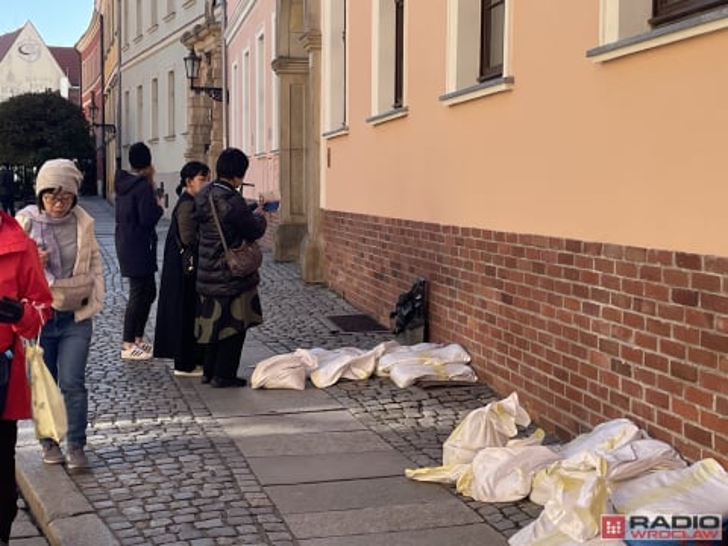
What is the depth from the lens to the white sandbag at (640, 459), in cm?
475.4
